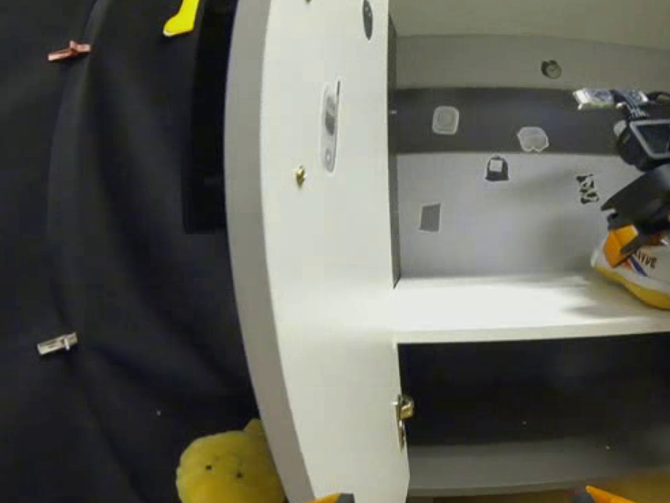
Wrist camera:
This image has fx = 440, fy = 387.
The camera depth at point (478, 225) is 630 mm.
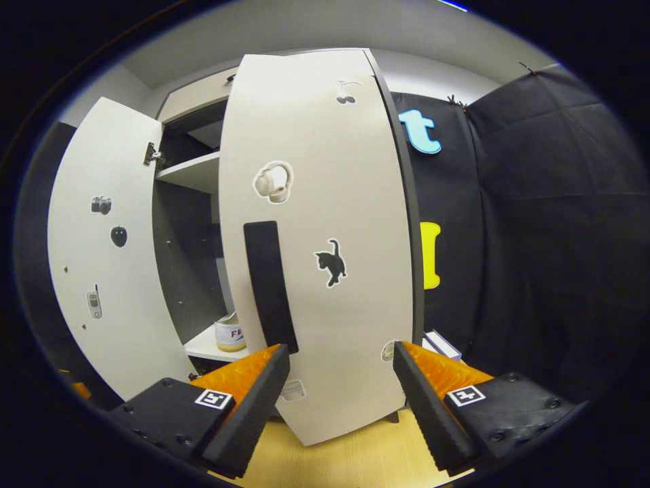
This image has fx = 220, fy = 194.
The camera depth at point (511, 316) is 614 mm.
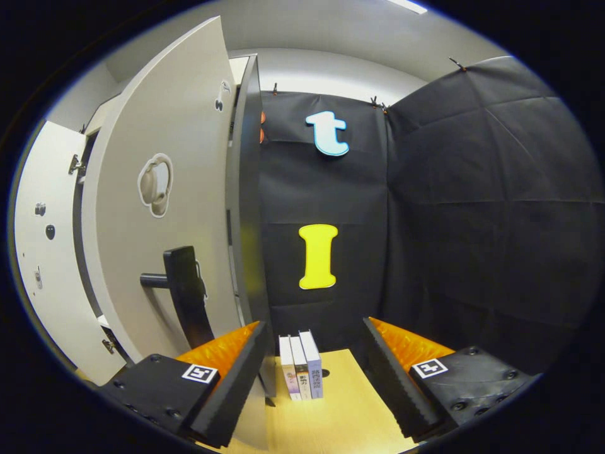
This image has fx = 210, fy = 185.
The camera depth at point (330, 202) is 830 mm.
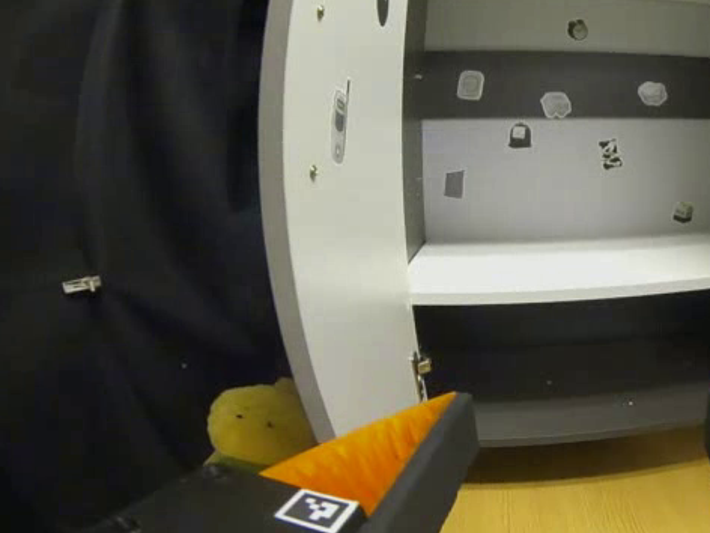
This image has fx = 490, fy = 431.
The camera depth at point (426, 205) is 736 mm.
